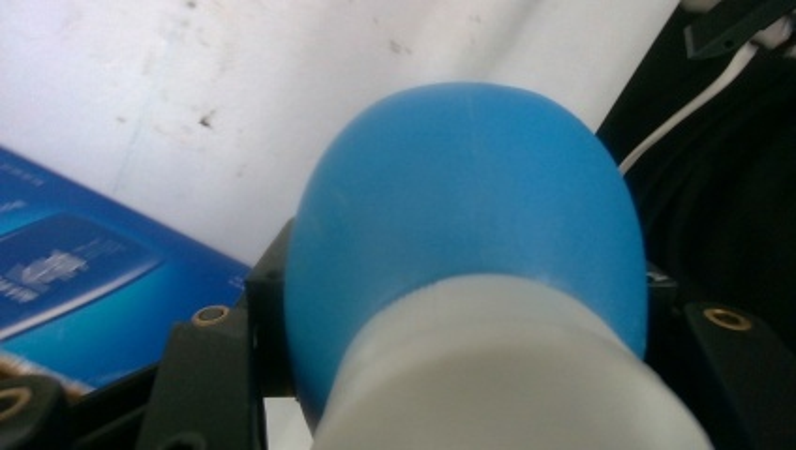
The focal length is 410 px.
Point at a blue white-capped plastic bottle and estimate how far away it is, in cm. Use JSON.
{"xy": [466, 304], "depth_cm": 6.5}
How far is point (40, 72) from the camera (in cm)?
27.3
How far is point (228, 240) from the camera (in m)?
0.31
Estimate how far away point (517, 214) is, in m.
0.08
